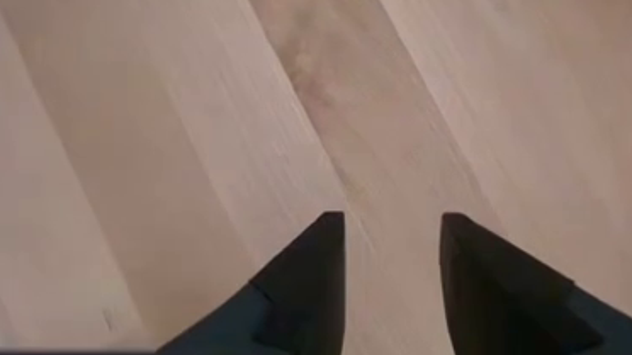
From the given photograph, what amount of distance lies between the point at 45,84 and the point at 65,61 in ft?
0.039

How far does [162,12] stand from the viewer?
0.729ft

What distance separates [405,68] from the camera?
214mm

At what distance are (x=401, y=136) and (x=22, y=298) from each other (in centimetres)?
16.0

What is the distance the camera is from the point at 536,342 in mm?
63

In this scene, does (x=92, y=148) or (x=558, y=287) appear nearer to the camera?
(x=558, y=287)

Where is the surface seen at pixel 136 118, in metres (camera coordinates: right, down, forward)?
(-0.071, -0.024, 0.220)

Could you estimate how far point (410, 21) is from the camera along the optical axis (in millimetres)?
215

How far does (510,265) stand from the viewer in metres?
0.079

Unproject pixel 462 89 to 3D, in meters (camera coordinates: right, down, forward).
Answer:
(0.058, -0.035, 0.212)

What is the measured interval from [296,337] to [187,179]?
16.6 cm

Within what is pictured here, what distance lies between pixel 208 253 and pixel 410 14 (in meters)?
0.123

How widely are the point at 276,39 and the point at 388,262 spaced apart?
0.098m

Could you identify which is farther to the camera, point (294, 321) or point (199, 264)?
point (199, 264)

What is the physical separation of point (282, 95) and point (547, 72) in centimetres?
10.5

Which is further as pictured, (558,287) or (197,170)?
(197,170)

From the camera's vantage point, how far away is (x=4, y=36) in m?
0.226

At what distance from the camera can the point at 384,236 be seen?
0.211m

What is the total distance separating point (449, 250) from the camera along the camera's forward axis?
0.095m

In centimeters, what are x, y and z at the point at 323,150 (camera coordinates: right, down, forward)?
(0.3, -1.1, 21.4)

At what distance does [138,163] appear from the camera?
0.219 metres
